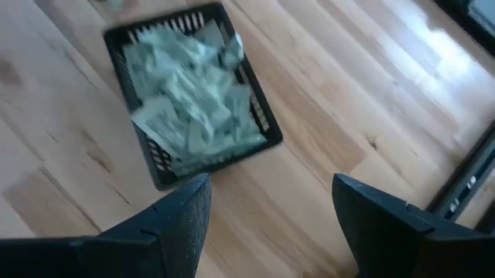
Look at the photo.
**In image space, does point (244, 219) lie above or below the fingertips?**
below

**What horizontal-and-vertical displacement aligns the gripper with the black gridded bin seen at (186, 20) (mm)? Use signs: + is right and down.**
[-75, -78]

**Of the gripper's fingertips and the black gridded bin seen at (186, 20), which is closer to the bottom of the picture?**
the gripper's fingertips

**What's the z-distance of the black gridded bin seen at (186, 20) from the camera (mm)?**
245

